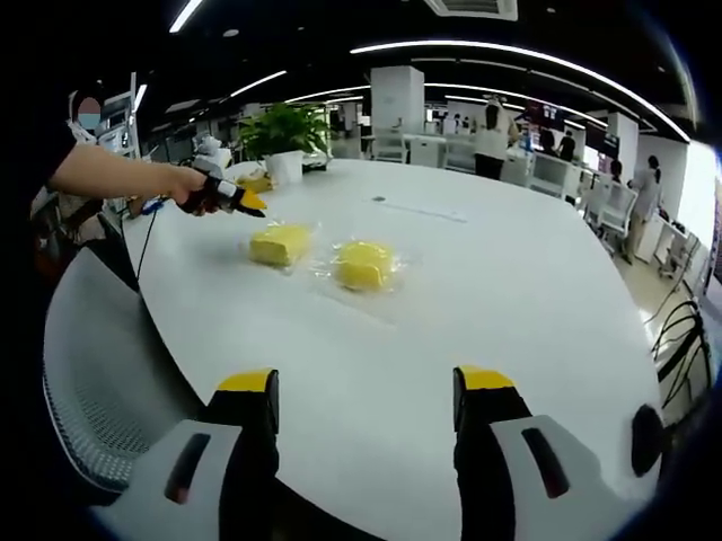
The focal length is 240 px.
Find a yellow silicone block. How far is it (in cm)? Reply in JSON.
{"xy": [364, 262], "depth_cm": 32.0}
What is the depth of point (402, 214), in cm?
55.4
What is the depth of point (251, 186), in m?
0.759
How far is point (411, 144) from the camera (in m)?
2.915
